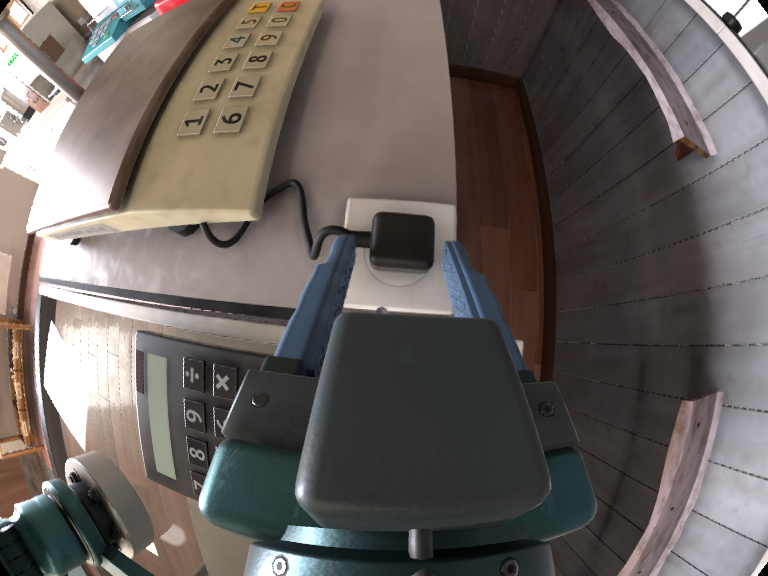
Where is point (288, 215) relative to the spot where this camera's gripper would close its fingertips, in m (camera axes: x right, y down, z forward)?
(-0.088, -0.037, 0.053)

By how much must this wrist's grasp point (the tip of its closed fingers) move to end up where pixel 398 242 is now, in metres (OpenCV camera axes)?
(-0.001, -0.005, 0.001)

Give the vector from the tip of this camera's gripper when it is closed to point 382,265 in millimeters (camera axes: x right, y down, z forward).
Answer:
(-10, 9, 2)

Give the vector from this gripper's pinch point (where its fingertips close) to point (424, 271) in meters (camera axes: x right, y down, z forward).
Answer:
(0.016, 0.012, 0.008)

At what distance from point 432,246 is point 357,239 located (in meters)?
0.046

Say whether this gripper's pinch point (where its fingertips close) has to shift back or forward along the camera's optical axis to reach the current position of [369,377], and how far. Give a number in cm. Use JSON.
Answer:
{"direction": "back", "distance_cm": 12.8}

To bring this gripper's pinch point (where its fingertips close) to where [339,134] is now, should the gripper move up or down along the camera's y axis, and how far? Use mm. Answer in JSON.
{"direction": "up", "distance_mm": 117}

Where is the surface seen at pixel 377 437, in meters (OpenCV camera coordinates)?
(-0.001, 0.018, 0.031)

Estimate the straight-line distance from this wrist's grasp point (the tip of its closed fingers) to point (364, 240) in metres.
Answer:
0.023

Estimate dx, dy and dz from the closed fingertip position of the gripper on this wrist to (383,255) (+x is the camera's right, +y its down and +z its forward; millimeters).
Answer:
(-9, 3, -1)

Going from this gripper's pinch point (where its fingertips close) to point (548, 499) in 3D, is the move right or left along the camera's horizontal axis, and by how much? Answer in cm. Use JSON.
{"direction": "right", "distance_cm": 2.2}

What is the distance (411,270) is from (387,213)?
3.8 cm

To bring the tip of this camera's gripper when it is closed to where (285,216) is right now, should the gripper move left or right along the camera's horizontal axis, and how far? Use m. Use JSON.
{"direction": "left", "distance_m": 0.090}

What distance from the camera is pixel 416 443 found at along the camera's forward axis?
0.099ft

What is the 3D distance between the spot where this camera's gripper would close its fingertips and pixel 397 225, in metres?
0.015

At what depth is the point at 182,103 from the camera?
6.72 inches

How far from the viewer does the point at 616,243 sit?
0.677 m

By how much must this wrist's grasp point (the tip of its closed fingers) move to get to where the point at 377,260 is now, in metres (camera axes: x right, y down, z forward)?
(-0.013, 0.006, 0.000)

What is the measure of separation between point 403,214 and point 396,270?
0.035m

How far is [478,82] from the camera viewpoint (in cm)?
133.0
